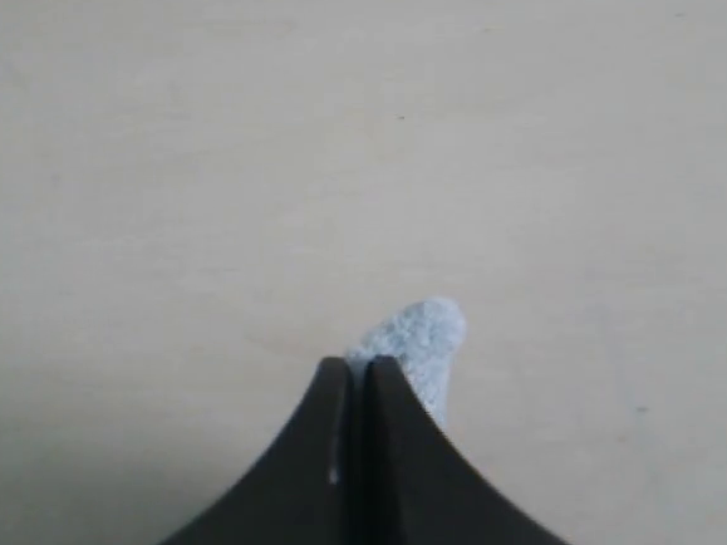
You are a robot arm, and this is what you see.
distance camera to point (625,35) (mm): 238
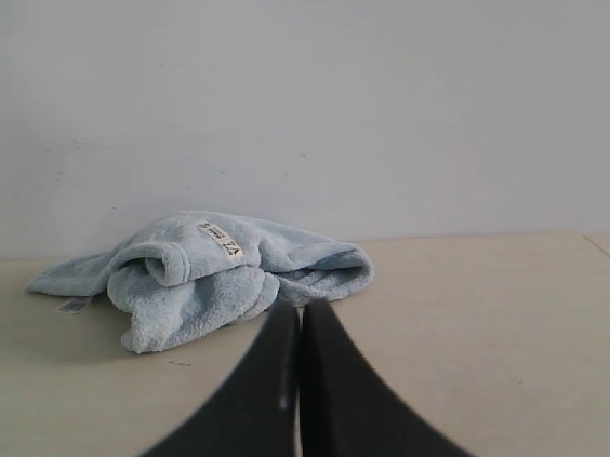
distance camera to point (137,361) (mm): 497
